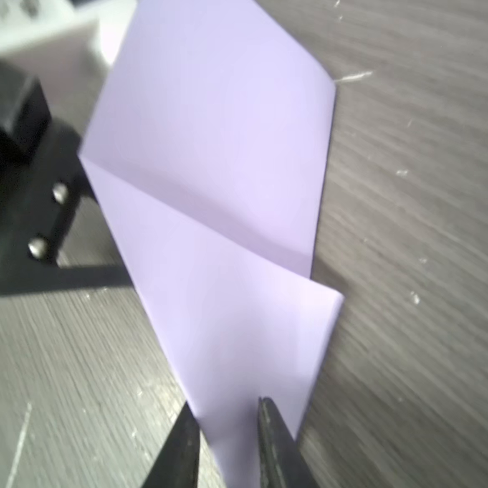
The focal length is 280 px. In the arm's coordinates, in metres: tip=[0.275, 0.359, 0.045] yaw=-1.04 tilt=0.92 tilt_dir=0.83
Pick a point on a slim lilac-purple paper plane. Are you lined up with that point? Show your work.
Slim lilac-purple paper plane: at (203, 152)
Going straight down, the gripper lands at: (226, 410)
Error right in the image: about -0.001 m
Error up in the image: about 0.085 m
Image right, in the arm's axes = (cos(yaw), sin(yaw)) = (cos(-1.04), sin(-1.04)) = (0.506, -0.862)
Image up, in the arm's axes = (-sin(yaw), cos(yaw)) = (0.862, 0.506)
Move = error right * image right + error up * image up = -0.001 * (0.506, -0.862) + 0.085 * (0.862, 0.506) = (0.073, 0.044) m
Goal = tip + move = (0.275, 0.359) + (0.073, 0.044) = (0.348, 0.403) m
Length of the move = sqrt(0.073^2 + 0.044^2) = 0.085 m
Lined up (within 0.02 m)? 0.085 >= 0.02, so no
